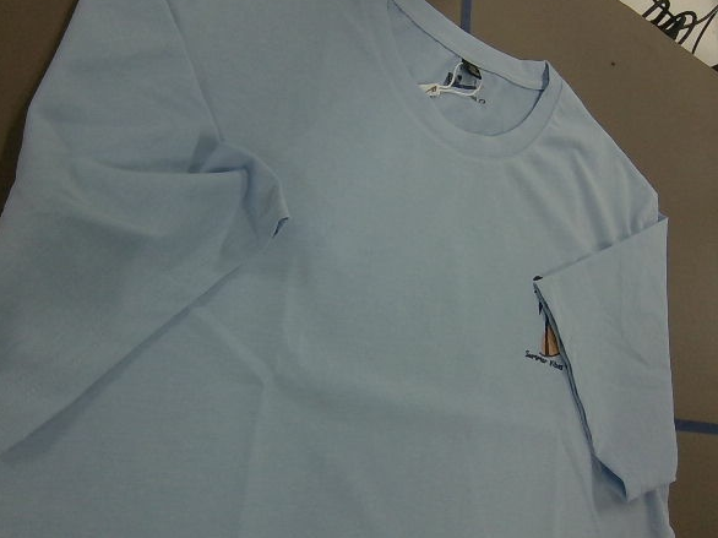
[INFO] the spot at pixel 525,348 depth from viewpoint (centimetres): 41.2
[INFO] Distance (the spot at pixel 525,348, the spot at pixel 668,351) (centimetres): 18.7
[INFO] the spot at pixel 440,376 camera depth (centimetres): 36.4
[INFO] the spot at pixel 26,386 camera distance (centimetres): 23.6
[INFO] the spot at pixel 335,419 distance from lens (centimetres): 31.7
